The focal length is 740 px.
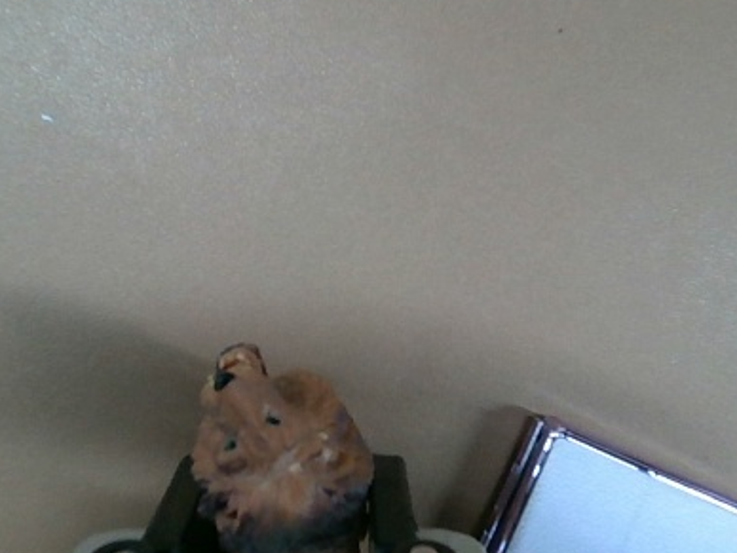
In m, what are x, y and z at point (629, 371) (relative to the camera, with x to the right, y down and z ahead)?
(0.072, 0.026, 0.210)

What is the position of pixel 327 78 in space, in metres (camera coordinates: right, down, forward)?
(-0.011, -0.051, 0.186)

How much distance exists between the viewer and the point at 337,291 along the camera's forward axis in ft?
0.630

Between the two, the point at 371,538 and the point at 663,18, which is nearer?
the point at 371,538

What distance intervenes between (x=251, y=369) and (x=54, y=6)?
104 millimetres

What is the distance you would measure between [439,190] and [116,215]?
8.3 cm

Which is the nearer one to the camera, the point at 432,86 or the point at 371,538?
the point at 371,538

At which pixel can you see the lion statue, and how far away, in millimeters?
(278, 455), 131 millimeters

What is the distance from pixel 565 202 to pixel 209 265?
3.79 inches

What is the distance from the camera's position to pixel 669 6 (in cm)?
20.1

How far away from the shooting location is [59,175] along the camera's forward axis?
0.176 metres

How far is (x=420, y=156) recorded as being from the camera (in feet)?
0.631

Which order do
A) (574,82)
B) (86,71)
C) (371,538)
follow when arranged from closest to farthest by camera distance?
(371,538)
(86,71)
(574,82)

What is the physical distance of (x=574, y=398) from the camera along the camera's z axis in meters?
0.207

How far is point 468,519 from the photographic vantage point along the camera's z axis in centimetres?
20.5

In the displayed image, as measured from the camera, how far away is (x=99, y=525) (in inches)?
7.37

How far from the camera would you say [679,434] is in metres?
0.215

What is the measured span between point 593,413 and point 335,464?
101mm
